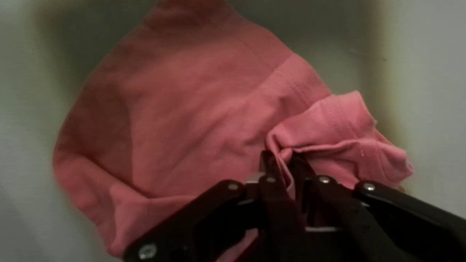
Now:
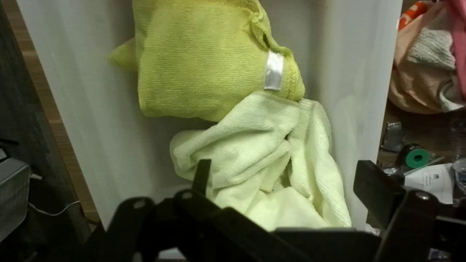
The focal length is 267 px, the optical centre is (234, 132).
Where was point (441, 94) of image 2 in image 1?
out of view
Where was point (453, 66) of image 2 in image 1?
out of view
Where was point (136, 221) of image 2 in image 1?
on the gripper
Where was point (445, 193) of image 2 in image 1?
out of view
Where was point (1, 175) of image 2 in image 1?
out of view
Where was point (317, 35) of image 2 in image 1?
[374, 99]
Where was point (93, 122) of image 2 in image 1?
out of view
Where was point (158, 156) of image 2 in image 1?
out of view
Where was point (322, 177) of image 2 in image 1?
out of view
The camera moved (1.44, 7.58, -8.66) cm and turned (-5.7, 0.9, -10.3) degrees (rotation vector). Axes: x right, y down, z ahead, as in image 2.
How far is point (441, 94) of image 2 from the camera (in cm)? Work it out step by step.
In image 1: out of view, so can't triangulate
Depth ≈ 46.6 cm
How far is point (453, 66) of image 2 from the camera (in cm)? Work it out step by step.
In image 1: out of view, so can't triangulate
Depth ≈ 42.6 cm
